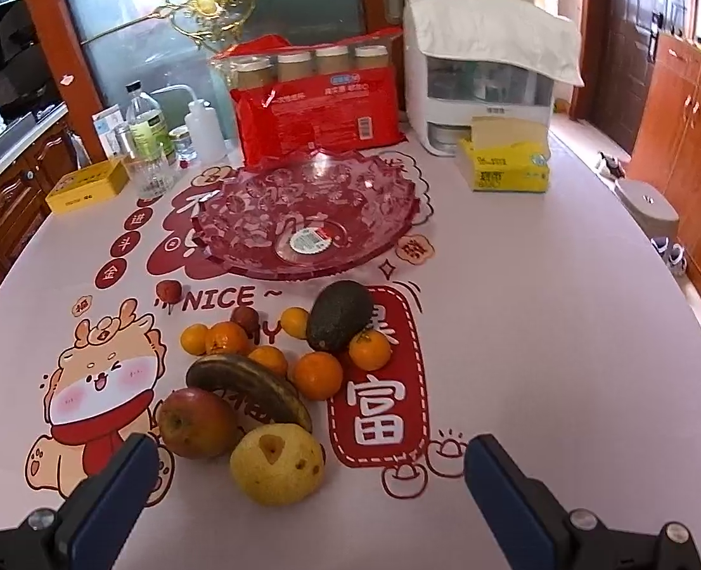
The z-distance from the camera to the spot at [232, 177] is 20.5in.
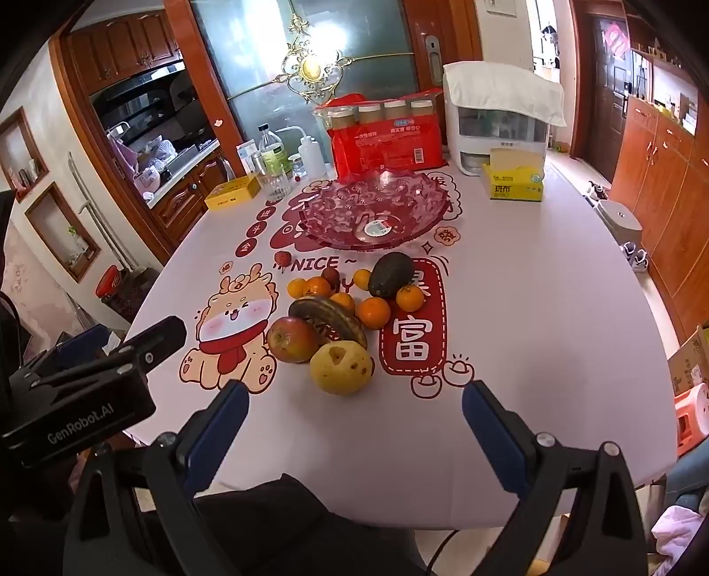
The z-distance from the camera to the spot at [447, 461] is 10.2in.
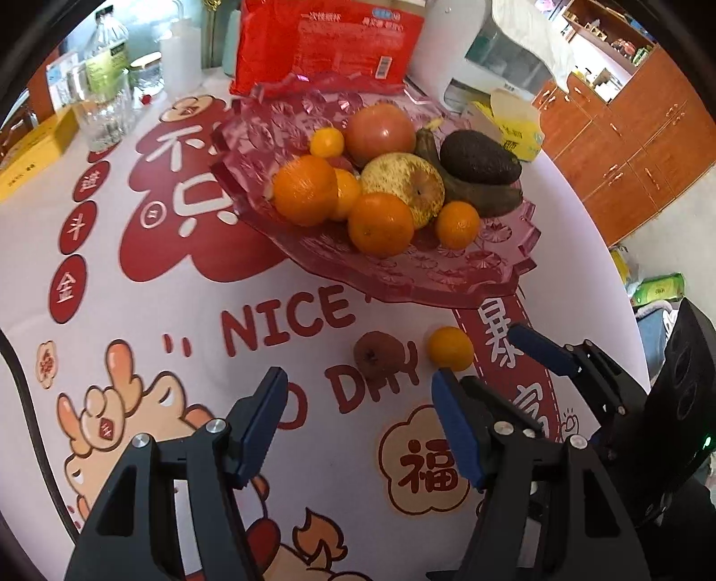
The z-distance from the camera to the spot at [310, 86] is 8.3in.
